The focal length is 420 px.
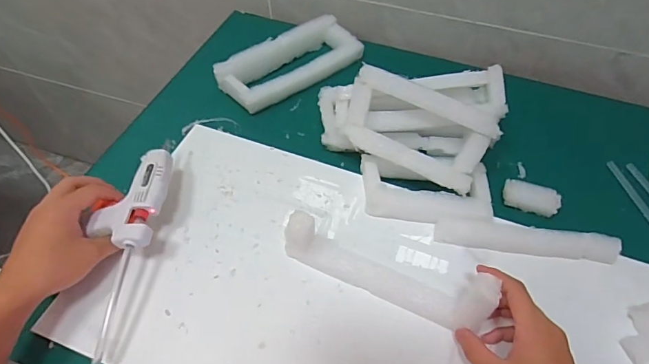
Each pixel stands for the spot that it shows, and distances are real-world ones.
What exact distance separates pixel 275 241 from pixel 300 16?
1.480 feet

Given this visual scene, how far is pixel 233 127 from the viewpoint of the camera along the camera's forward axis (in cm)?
58.0

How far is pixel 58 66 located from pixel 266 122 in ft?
2.485

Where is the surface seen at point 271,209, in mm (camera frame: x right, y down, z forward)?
(-62, 33, 494)

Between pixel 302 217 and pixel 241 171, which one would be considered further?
pixel 241 171

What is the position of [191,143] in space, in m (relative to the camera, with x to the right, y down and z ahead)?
(-0.171, -0.049, 0.555)

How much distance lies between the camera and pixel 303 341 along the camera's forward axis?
418 millimetres

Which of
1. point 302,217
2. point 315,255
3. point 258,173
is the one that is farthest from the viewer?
point 258,173

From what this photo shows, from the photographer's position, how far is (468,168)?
1.555ft

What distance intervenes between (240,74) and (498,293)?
0.450 m

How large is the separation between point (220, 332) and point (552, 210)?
0.388 meters

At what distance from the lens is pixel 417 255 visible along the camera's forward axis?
0.466 m

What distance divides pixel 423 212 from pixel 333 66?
267 millimetres

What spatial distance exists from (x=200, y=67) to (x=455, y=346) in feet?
1.656

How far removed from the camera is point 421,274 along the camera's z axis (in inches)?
17.60

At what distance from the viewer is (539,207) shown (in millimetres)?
482

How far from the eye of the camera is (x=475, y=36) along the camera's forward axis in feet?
2.100

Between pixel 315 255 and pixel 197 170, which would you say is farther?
pixel 197 170

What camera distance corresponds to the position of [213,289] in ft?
1.441

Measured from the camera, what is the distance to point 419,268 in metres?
0.457

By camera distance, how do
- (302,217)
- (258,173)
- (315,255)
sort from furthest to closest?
(258,173) → (315,255) → (302,217)

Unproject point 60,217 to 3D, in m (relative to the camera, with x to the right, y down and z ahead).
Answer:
(-0.253, 0.035, 0.415)

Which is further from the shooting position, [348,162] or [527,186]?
[348,162]
